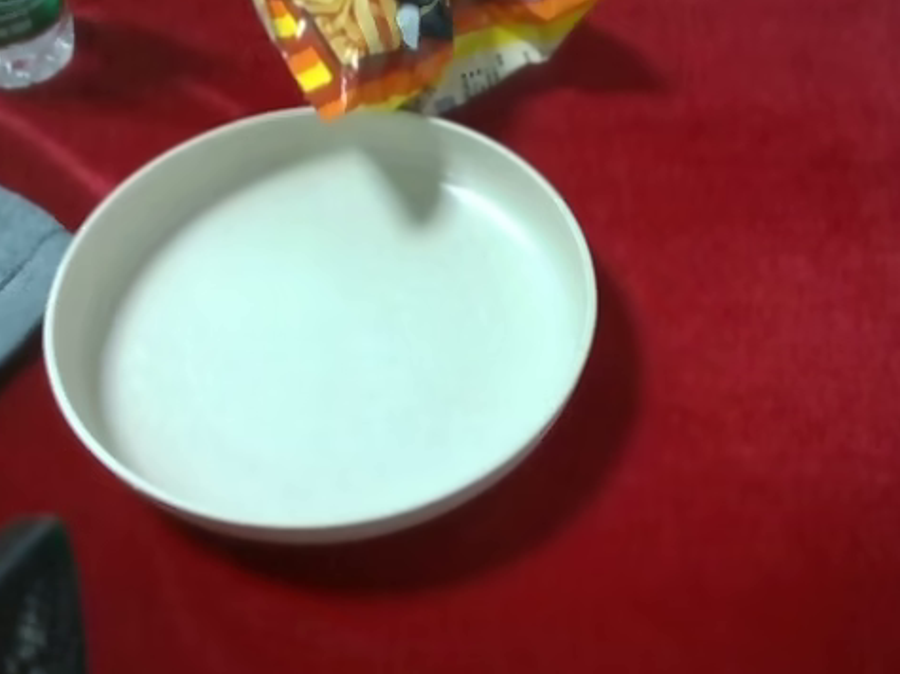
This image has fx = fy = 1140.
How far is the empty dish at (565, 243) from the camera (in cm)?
42.6
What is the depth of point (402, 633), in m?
0.384
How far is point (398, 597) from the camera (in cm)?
39.2
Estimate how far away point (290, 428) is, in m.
0.433
